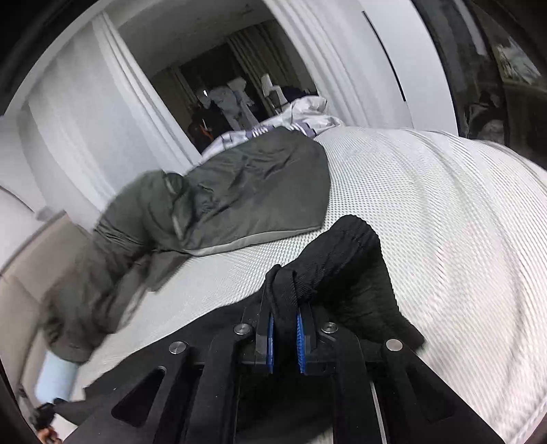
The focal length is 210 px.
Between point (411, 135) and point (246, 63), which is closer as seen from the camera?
point (411, 135)

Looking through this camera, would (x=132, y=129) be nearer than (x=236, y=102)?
Yes

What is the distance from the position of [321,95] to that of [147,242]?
166.7cm

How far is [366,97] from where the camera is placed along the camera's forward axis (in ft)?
4.970

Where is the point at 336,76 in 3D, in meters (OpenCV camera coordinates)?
(0.517, -1.239, 1.415)

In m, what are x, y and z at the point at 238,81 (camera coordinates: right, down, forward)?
(-0.673, -2.642, 3.279)

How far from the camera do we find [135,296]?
2.109 ft

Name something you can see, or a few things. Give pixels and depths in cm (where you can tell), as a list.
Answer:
- pants (346,246)
- dark doorway (200,66): 317.4 cm
- duvet (222,198): 75.1 cm
- bed cover (445,204): 27.4 cm

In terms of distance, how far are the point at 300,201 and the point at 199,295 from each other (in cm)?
34.2

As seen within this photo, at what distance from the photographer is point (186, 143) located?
1.562 m

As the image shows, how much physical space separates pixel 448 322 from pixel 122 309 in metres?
0.926

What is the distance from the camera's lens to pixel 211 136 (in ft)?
9.965

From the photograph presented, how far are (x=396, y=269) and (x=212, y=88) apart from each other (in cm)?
442.7

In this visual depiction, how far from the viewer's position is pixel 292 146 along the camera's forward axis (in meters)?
0.815

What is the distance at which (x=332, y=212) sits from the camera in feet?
1.497

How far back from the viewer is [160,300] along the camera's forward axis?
565mm

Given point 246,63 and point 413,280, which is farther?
point 246,63

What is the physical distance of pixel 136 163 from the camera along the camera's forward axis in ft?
4.986
